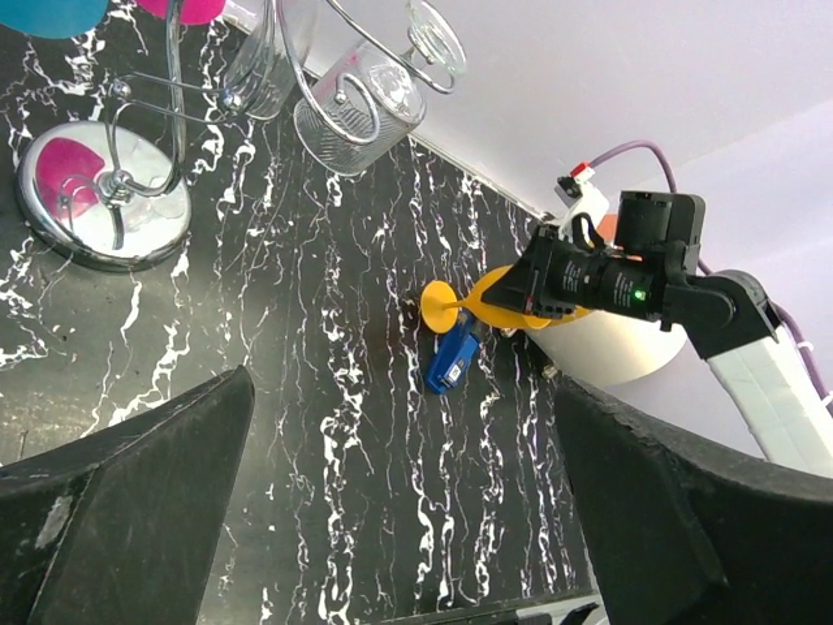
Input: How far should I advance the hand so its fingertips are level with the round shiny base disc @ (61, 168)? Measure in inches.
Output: 11.6 in
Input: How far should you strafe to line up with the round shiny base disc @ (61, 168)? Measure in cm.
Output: 30.0 cm to the left
